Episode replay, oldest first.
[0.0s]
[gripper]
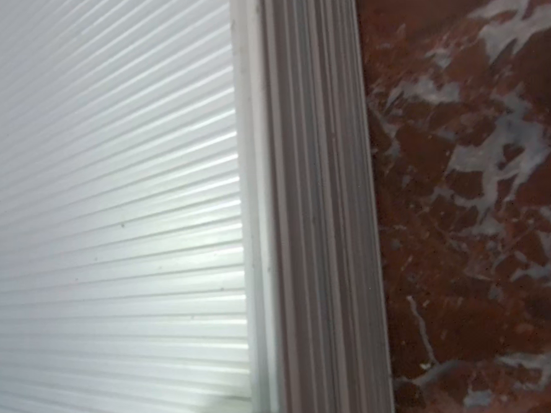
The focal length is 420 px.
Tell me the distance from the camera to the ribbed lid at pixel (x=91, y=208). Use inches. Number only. 5.2
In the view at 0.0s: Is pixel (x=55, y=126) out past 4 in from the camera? Yes
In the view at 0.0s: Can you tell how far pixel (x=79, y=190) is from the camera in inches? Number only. 5.4
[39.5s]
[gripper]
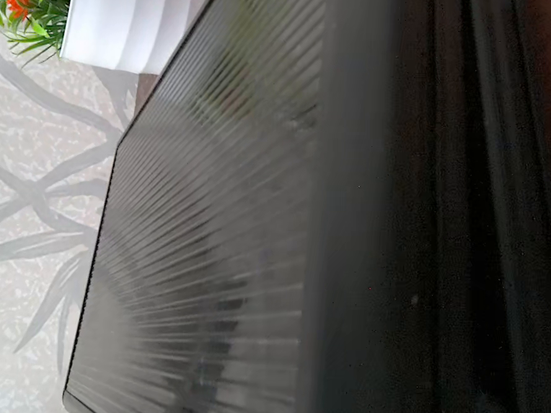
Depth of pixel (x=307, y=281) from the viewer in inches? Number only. 3.6
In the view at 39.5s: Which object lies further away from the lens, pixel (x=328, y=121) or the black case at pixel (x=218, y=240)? black case at pixel (x=218, y=240)
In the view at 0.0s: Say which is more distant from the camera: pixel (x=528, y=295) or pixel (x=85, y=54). pixel (x=85, y=54)
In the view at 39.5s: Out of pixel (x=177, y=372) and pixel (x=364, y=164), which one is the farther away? pixel (x=177, y=372)
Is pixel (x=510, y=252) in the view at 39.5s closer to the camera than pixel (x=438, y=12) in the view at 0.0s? Yes
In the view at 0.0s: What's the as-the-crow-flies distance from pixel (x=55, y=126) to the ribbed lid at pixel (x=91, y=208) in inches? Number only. 1.5
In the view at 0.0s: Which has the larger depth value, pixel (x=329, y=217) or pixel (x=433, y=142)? pixel (x=433, y=142)
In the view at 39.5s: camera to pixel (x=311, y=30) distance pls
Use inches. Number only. 5.1
